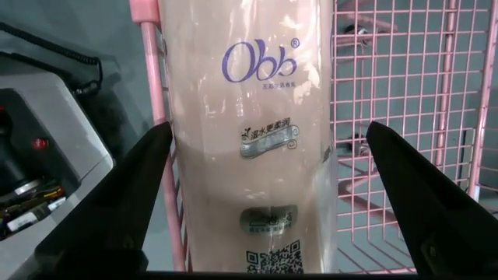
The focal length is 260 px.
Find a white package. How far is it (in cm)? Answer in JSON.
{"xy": [247, 59], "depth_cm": 11.2}
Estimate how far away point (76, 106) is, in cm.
56.8
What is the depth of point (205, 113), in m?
0.119
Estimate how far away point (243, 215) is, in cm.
12.4
